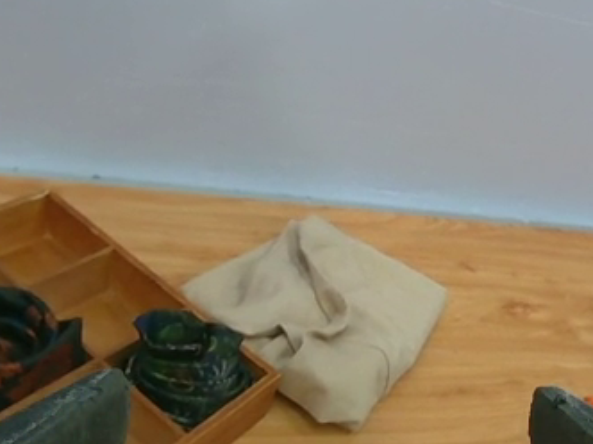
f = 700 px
(1) does point 249,286 sit further than 30 in away from the lens
Reply YES or NO.
Solution: NO
(2) distance camera point 306,0
In inches, please.
Solution: 26.4 in
(3) Is the gap between the camera and point 240,88 smaller than 50 in? Reply YES or NO.
Solution: YES
(4) i need the depth for point 424,263
In inches, please.
Solution: 29.0 in
(5) How far away from the viewer does point 436,54 sit? In inches, please.
Solution: 28.7 in
